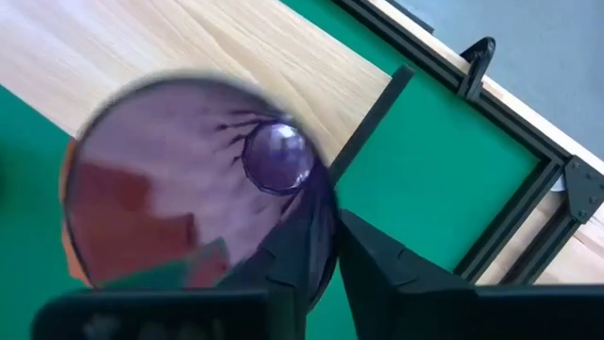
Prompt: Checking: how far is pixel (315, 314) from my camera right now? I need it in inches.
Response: 15.6 inches.

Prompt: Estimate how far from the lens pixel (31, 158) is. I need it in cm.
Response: 41.1 centimetres.

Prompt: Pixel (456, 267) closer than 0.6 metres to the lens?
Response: Yes.

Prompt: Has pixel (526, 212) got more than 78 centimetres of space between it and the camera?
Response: No.

